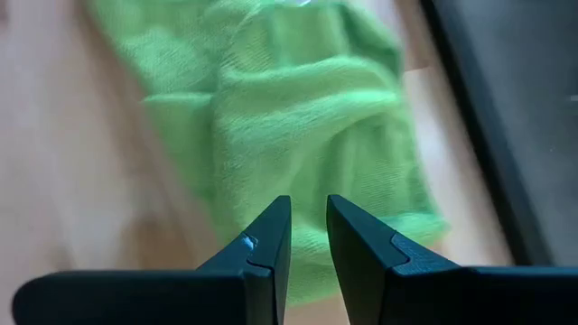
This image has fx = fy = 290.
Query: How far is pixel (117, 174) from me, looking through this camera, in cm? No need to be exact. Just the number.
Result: 16
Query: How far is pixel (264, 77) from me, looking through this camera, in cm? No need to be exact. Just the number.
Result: 15
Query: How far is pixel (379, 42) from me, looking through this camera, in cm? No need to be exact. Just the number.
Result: 20
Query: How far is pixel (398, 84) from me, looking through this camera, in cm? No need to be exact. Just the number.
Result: 21
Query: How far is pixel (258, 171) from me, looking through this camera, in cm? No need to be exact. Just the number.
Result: 14
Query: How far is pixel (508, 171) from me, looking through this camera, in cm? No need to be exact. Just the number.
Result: 22
